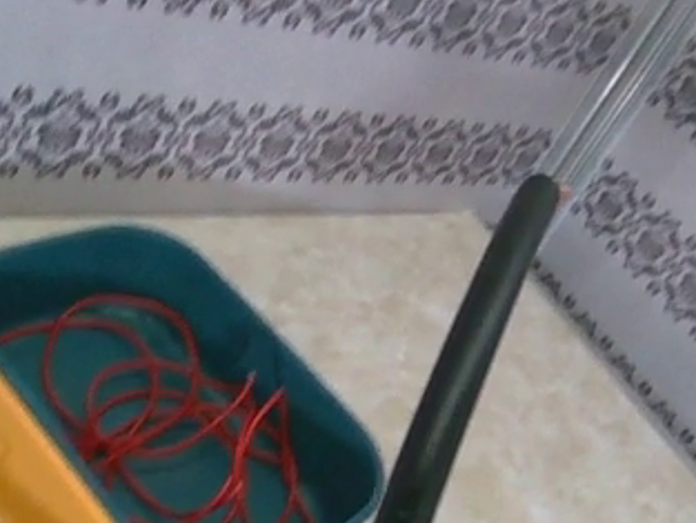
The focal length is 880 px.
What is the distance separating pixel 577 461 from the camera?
0.668 m

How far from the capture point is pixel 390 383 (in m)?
0.647

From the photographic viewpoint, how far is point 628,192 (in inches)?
34.05

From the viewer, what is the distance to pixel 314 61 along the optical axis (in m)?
0.665

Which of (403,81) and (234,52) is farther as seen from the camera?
(403,81)

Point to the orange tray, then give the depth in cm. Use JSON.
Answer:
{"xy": [61, 468], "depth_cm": 39.8}

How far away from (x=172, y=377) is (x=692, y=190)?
51.7 cm

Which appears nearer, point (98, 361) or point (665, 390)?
point (98, 361)

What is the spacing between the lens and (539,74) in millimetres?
806

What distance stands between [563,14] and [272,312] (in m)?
0.364

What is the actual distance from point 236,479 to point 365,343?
245 mm

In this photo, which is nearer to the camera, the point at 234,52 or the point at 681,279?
the point at 234,52

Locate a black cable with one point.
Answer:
(441, 446)

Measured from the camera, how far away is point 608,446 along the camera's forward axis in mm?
699

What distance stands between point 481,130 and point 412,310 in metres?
0.196

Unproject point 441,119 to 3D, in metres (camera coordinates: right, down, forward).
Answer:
(0.081, -0.124, 0.783)

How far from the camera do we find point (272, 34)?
24.76 inches

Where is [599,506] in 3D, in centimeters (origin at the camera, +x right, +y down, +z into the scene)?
(18.4, 18.0, 63.8)

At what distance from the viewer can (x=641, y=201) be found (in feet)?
2.802
